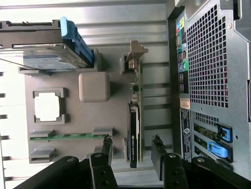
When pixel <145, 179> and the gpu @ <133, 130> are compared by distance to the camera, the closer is the gpu @ <133, 130>.
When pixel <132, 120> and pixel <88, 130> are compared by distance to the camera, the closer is pixel <132, 120>.
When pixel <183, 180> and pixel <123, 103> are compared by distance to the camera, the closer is pixel <183, 180>.
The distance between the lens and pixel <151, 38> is 29.2 cm.
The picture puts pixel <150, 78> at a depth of 29.4 cm.
